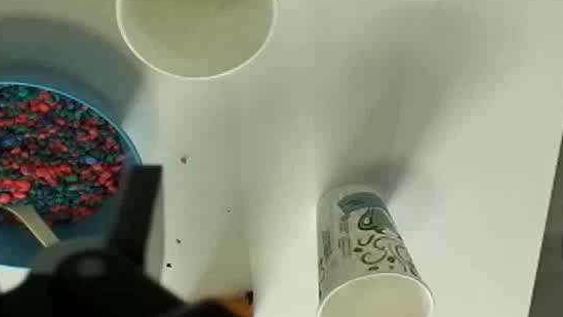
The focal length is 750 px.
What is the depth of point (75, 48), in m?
0.545
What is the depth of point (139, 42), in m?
0.425
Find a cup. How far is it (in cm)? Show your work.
Position in the image: (373, 293)
Opposite edges: (318, 266), (414, 266)
Apparent size = 414 − 318 = 96 px
True size ≈ 7.1 cm
Distance from the camera = focal length × true size ÷ apparent size = 750 × 7.1 ÷ 96 = 55.5 cm
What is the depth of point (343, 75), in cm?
56.4
